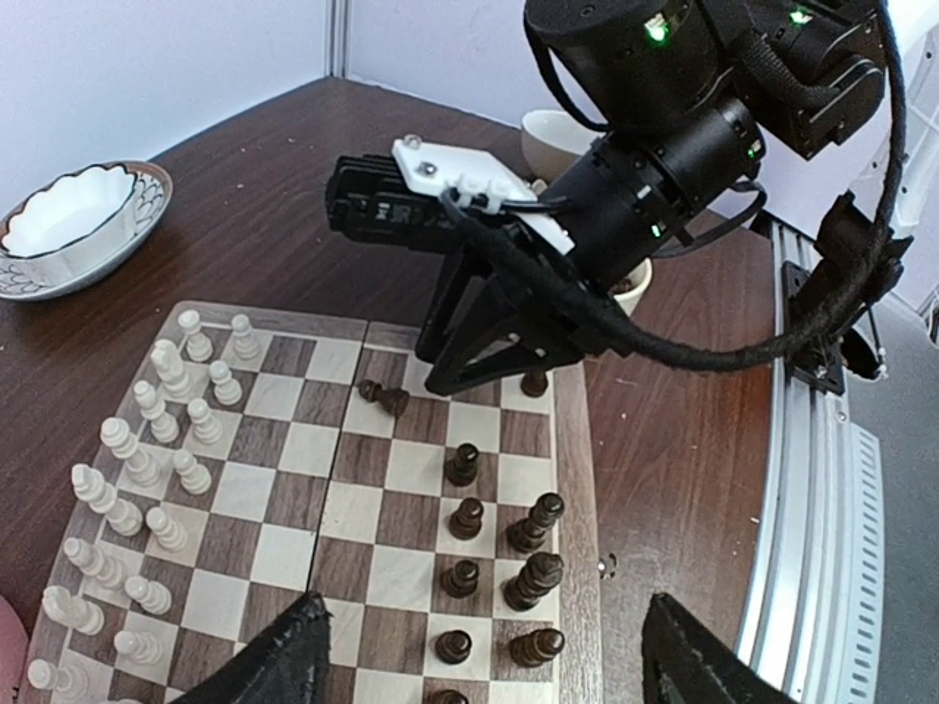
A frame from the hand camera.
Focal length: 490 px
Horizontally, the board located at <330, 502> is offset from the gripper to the left.
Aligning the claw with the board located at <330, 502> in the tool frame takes 0.079 meters left and 0.072 meters down.
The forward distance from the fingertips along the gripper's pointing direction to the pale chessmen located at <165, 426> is 0.132 meters.
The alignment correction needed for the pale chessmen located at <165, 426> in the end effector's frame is 0.176 meters left and 0.038 meters down.
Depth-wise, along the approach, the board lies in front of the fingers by 0.122 meters.
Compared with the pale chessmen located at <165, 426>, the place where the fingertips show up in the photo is lower.
